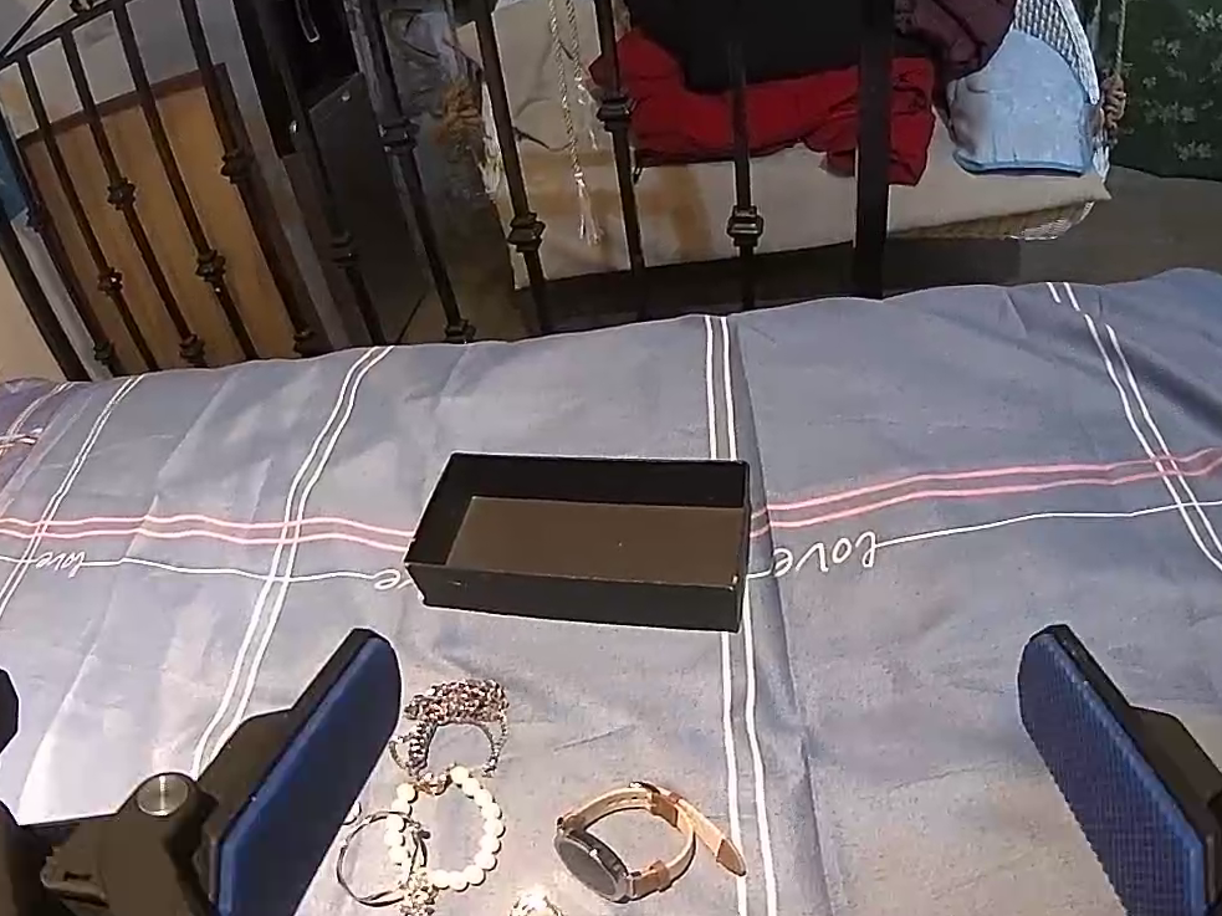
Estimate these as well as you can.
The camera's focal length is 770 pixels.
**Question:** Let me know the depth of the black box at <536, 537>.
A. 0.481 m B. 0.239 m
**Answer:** A. 0.481 m

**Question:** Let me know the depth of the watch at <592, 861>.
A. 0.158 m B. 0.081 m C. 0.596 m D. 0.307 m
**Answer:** D. 0.307 m

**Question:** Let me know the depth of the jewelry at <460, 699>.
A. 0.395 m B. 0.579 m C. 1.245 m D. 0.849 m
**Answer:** A. 0.395 m

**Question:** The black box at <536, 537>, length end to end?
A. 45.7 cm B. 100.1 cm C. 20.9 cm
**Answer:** C. 20.9 cm

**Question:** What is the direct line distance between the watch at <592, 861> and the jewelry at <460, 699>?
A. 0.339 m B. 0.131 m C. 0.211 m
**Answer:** B. 0.131 m

